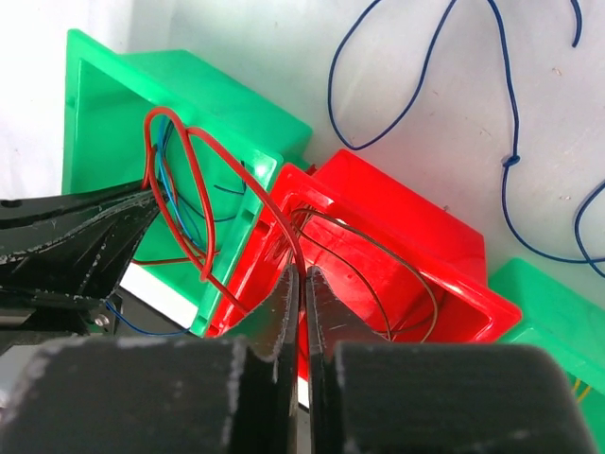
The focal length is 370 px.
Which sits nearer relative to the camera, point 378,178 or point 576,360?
point 576,360

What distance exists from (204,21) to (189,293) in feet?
0.62

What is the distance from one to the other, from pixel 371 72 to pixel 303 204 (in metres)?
0.09

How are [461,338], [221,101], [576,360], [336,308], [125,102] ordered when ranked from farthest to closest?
[125,102]
[221,101]
[461,338]
[576,360]
[336,308]

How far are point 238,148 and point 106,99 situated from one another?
10.3cm

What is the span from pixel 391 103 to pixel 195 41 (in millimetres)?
133

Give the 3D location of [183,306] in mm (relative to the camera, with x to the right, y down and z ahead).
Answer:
(-119, 82, 360)

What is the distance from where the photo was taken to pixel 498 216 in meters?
0.21

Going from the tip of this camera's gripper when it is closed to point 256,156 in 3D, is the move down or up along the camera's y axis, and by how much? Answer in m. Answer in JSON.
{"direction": "up", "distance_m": 0.047}

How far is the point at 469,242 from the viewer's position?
20.4 centimetres

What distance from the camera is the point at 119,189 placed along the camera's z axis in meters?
0.22

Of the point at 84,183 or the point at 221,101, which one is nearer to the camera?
the point at 221,101

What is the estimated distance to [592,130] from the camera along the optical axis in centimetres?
17.9

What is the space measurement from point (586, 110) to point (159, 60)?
22.4cm

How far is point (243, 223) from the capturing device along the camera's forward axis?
0.19 metres

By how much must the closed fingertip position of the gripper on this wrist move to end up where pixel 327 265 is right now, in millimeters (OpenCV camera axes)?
(17, 13, 119)

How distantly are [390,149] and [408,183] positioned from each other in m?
0.02

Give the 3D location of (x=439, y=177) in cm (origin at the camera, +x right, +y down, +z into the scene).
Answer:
(7.9, -2.7, 21.7)

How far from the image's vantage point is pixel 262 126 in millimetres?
201

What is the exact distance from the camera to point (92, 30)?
0.863 feet

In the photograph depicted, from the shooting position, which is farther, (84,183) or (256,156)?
(84,183)

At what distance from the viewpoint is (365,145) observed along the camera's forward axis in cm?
22.4

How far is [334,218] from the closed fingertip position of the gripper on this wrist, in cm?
2.7

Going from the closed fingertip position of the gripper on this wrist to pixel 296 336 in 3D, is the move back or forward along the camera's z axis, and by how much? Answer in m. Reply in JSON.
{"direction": "back", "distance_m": 0.070}

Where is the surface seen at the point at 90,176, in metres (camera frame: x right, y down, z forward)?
(-0.141, -0.031, 0.240)

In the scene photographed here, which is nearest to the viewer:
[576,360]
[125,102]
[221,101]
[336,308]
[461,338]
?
[336,308]

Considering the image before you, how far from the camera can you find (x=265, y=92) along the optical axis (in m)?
0.23
